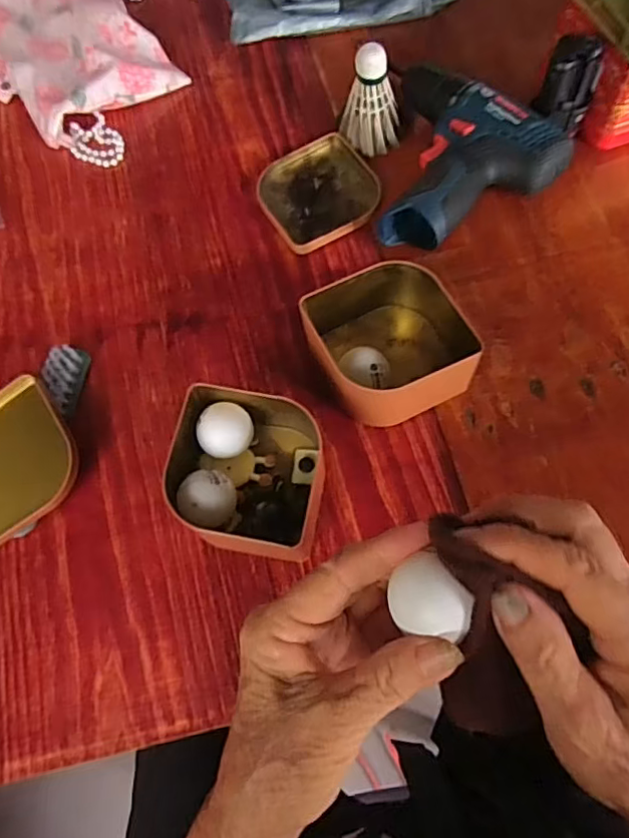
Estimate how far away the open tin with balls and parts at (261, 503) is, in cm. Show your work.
Opposite edges: (259, 392), (229, 551)
Real size ≈ 11.1 cm
Size in the image = √((259 − 229)² + (551 − 392)²) = 162 px
Focal length ≈ 580 px
Depth = focal length × real size / size in the image = 580 × 11.1 / 162 = 39.7 cm
